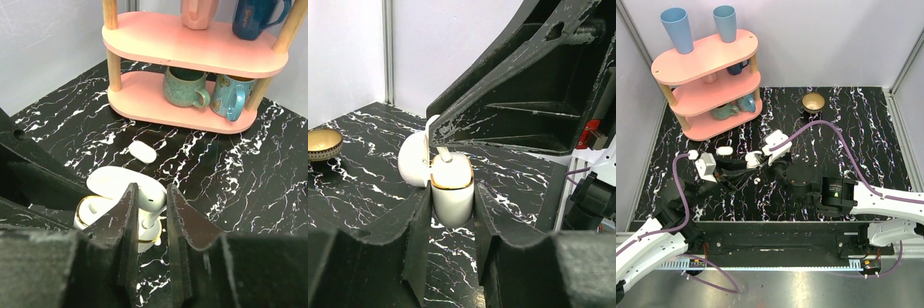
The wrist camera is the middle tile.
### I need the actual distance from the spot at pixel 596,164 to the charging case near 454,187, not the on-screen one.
~0.43 meters

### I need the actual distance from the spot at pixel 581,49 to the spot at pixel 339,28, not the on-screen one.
~0.81 meters

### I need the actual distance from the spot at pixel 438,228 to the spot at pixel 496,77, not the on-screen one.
~0.44 meters

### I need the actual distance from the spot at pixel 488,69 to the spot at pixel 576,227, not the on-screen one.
~0.49 meters

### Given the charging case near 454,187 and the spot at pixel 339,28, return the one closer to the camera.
The charging case near 454,187

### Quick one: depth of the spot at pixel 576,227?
~0.53 meters

